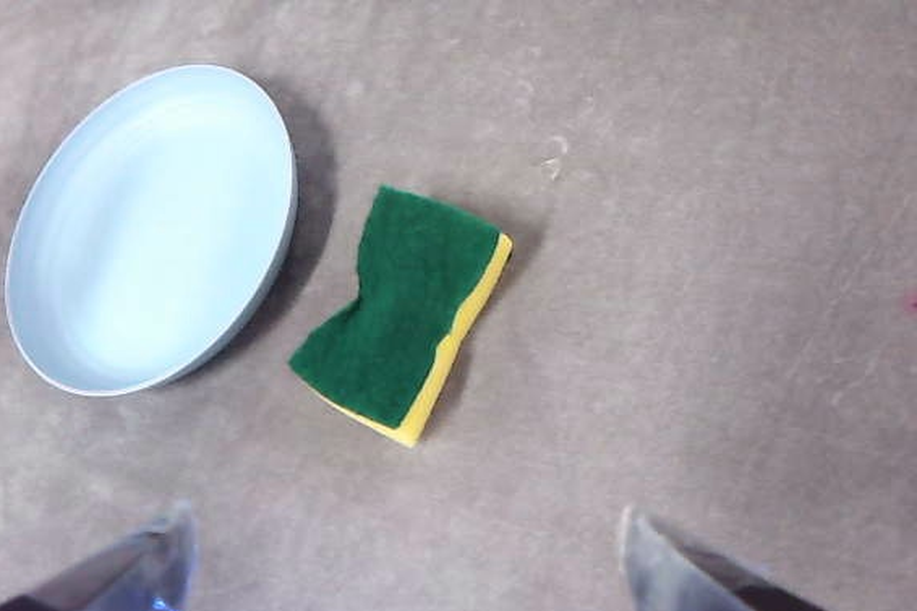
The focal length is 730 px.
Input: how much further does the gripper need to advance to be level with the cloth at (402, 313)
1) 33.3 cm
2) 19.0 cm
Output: 2
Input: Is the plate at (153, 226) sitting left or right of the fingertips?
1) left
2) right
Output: 1
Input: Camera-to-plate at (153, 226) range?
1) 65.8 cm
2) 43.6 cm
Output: 2
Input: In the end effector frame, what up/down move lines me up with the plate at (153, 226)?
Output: 0.4 cm up
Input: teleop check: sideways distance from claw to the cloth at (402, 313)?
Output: 0.3 cm to the left
